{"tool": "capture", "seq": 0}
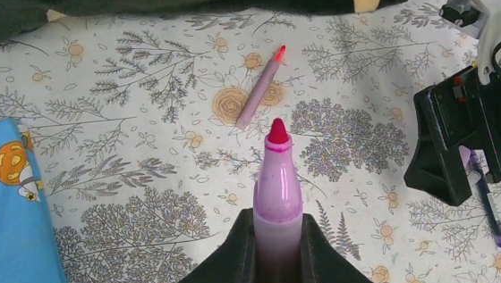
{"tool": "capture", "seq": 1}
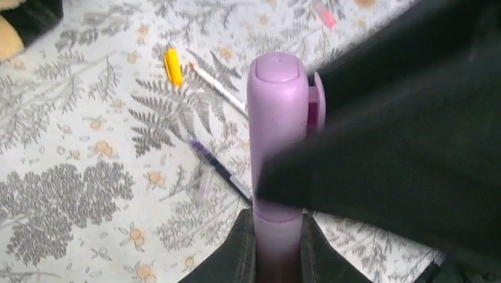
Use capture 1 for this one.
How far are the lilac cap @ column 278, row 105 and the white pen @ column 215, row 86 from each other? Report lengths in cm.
37.9 cm
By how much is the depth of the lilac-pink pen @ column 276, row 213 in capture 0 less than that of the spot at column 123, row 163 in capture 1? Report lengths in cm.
29.6 cm
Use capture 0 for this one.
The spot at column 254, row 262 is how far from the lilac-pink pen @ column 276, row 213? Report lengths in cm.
1.5 cm
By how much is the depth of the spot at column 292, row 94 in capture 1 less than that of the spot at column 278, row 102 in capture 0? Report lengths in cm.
31.5 cm
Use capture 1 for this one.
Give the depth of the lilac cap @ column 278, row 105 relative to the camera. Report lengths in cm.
8.4 cm
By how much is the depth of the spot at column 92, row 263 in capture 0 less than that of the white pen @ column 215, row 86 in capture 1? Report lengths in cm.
12.8 cm
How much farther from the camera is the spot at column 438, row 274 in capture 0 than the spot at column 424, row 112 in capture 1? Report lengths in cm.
28.7 cm
